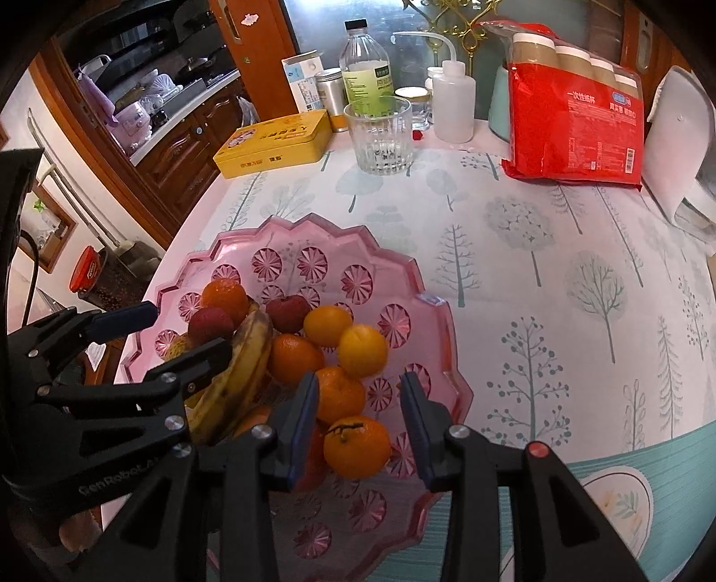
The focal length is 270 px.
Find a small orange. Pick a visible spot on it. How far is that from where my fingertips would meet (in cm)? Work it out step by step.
Where the fingertips would meet: at (361, 383), depth: about 12.9 cm
Small orange: at (361, 346), depth: about 16.8 cm
Ahead = object depth - fingertip depth = 16.8 - 12.9 = 3.9 cm
Right of the fingertips: about 0.1 cm
Down from the fingertips: about -1.3 cm
Straight-line distance = sqrt(ahead^2 + right^2 + down^2) = sqrt(3.9^2 + 0.1^2 + (-1.3)^2) = 4.1 cm
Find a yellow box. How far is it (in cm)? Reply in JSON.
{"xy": [291, 140], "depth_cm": 32.9}
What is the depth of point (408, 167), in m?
0.323
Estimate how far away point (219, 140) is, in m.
1.150
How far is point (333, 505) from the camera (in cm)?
14.7
